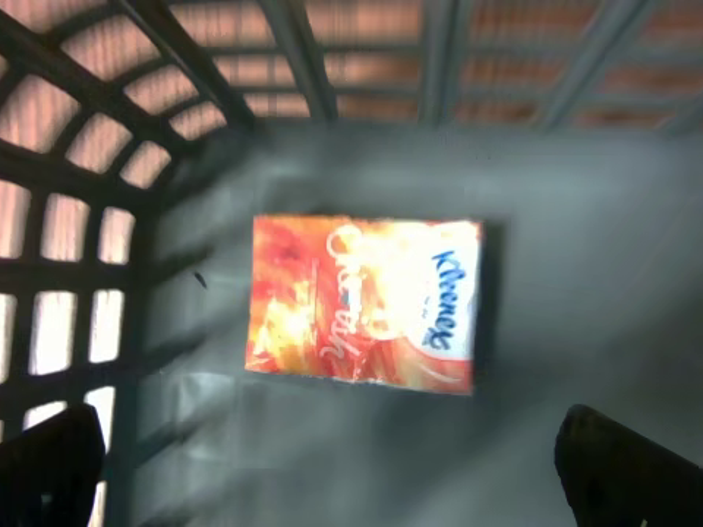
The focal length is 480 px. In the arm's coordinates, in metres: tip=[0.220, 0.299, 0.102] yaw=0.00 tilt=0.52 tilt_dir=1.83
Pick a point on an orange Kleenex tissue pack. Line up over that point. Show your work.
Orange Kleenex tissue pack: at (363, 306)
Going straight down, the gripper lands at: (349, 377)
Offset right in the picture: about 0.004 m
Offset up in the picture: about 0.023 m
Picture right, in the arm's axes = (cos(yaw), sin(yaw)) = (cos(0.00), sin(0.00)) = (1.000, 0.000)
Picture up, in the arm's axes = (-sin(yaw), cos(yaw)) = (0.000, 1.000)
Move = offset right * picture right + offset up * picture up = 0.004 * (1.000, 0.000) + 0.023 * (0.000, 1.000) = (0.004, 0.023) m
New position = tip + move = (0.220, 0.299) + (0.004, 0.023) = (0.224, 0.322) m
Length of the move = sqrt(0.004^2 + 0.023^2) = 0.023 m
Already lined up (within 0.02 m)? 0.023 >= 0.02, so no
